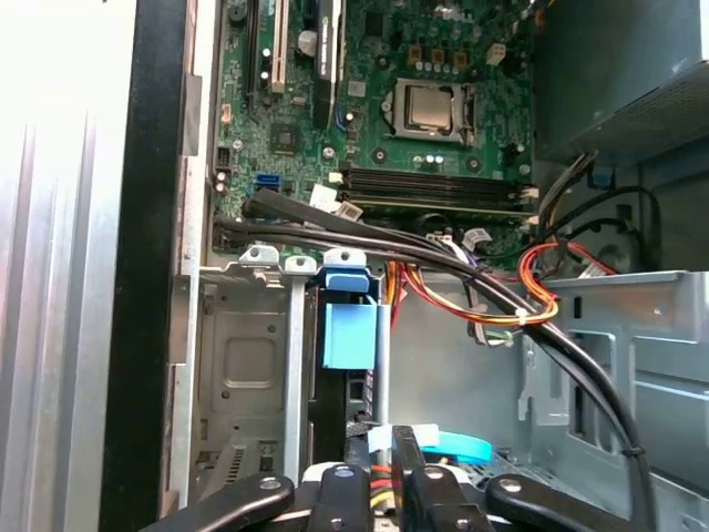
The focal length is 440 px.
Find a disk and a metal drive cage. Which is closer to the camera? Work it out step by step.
Disk: pixel (349, 329), depth ≈ 17.7 cm
Metal drive cage: pixel (249, 366), depth ≈ 31.9 cm
Comparison: 17.7 < 31.9
Closer to the camera: disk
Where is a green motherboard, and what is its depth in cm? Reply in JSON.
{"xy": [366, 100], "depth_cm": 33.2}
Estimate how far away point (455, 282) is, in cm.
35.0
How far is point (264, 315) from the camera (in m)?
0.322
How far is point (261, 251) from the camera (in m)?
0.173
